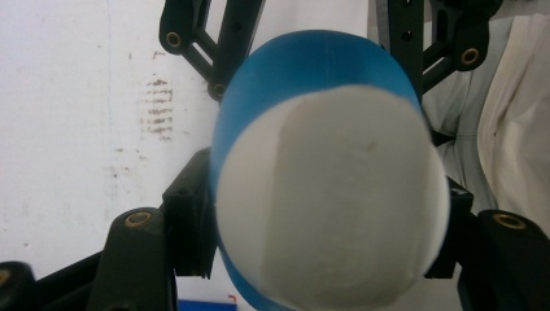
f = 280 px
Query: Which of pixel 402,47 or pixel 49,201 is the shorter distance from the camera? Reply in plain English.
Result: Of pixel 49,201 and pixel 402,47, the one nearer the lens is pixel 402,47.
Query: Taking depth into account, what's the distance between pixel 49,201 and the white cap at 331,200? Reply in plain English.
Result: Straight-line distance, pixel 49,201 to the white cap at 331,200: 41.0cm.
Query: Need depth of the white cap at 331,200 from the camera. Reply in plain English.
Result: The z-distance from the camera to the white cap at 331,200 is 6.5cm.
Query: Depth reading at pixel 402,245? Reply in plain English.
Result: The picture puts pixel 402,245 at a depth of 6.7cm.
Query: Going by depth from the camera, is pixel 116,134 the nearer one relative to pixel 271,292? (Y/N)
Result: N
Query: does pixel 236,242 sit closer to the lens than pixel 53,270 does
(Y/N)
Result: Y
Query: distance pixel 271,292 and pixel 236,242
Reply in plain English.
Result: distance from pixel 271,292 to pixel 236,242 is roughly 1.5cm
